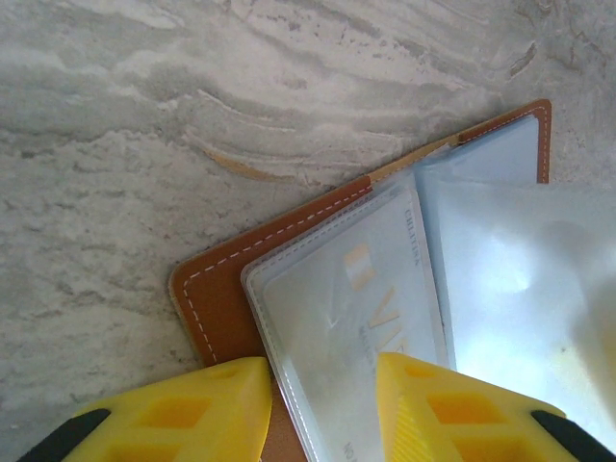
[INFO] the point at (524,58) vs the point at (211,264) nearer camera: The point at (211,264).
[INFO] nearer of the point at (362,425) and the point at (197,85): The point at (197,85).
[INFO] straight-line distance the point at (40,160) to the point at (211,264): 1.4in.
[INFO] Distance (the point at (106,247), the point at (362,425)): 3.3in.
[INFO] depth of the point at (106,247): 2.7in.
